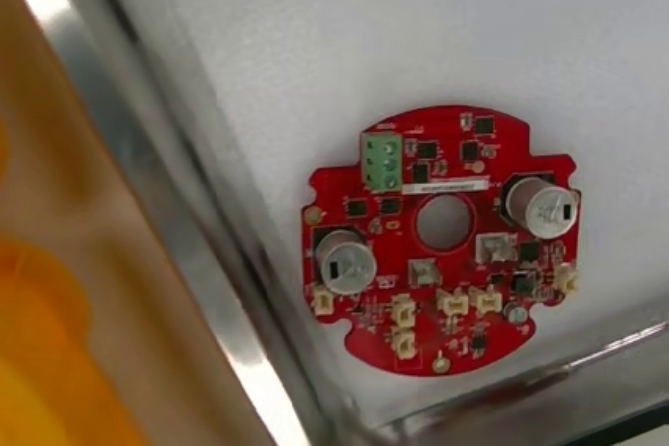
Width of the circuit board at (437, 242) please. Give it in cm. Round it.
9cm
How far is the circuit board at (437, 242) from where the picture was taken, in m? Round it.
0.20m
